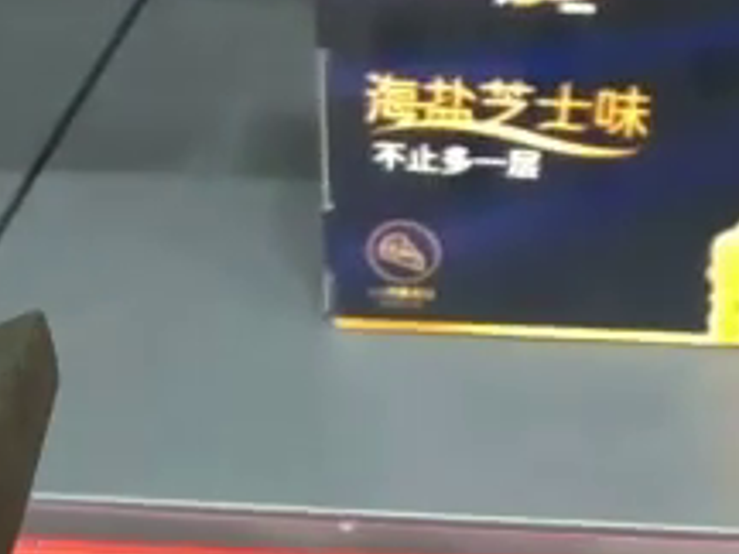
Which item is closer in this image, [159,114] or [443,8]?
[443,8]

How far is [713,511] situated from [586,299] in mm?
63

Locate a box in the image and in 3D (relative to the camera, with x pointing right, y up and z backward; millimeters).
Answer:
(696, 117), at (70, 33, -239)

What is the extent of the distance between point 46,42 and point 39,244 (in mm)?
134

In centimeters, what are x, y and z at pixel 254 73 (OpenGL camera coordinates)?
(-3.9, 7.0, -39.8)

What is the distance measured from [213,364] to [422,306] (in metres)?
0.052

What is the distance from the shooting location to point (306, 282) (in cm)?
29.4

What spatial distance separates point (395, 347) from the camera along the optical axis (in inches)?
10.68

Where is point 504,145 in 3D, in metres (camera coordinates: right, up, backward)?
(0.030, 0.028, -0.247)

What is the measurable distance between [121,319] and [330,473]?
0.076m

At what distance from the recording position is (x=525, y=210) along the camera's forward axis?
0.838 ft

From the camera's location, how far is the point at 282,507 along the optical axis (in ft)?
0.749

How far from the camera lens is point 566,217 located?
10.05 inches

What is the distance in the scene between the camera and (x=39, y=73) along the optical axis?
0.397 meters

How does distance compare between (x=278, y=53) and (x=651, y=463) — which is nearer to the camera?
(x=651, y=463)

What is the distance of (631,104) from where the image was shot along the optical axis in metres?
0.239

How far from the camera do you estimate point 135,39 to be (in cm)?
42.1
